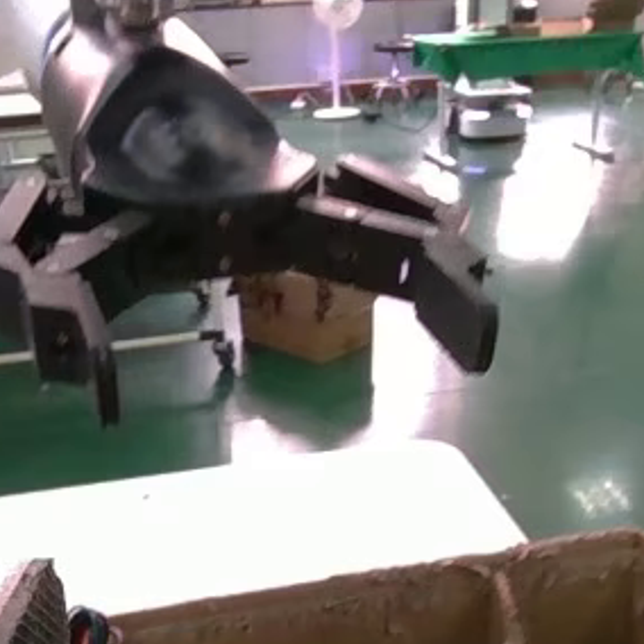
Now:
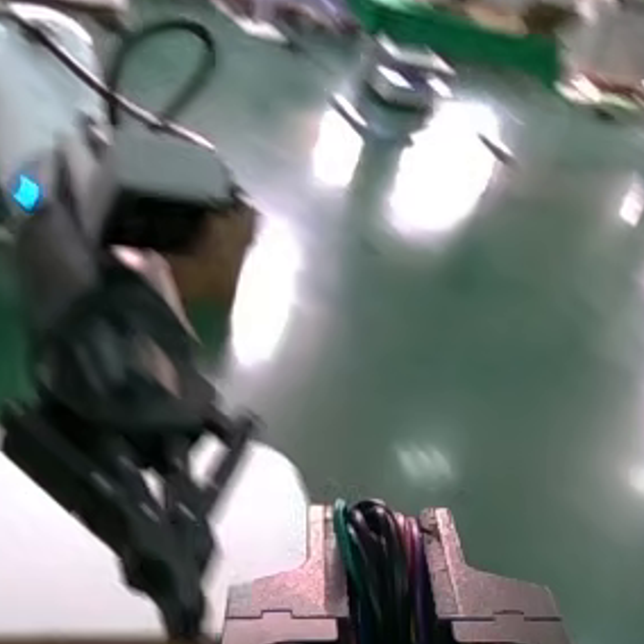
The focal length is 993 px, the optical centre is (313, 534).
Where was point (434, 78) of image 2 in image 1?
[516, 103]
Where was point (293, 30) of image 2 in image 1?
[367, 103]
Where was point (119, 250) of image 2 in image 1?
[152, 33]
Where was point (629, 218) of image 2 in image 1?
out of view
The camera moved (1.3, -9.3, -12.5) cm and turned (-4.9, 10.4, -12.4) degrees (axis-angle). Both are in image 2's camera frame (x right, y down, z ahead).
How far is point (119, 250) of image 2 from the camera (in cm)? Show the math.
Same point in image 1: (152, 33)
Lens distortion: small
With the camera's turn undone = (152, 33) rotated by (4.9, -10.4, 12.4) degrees = (81, -146)
Shift in y = -146 - 250 = -396 px
Pixels from centre = -146 - 534 = -680 px
Depth = (focal length * move down - pixels from centre * move ahead) / shift = (993 * (-9.3) - (-680) * (-12.5)) / (-396) = (-9234.9 - 8500) / (-396) = -17734.9 / (-396) = 44.8 cm
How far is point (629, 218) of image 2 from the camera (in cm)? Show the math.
Same point in image 1: out of view, so can't triangulate
Estimated depth ~ 547.9 cm
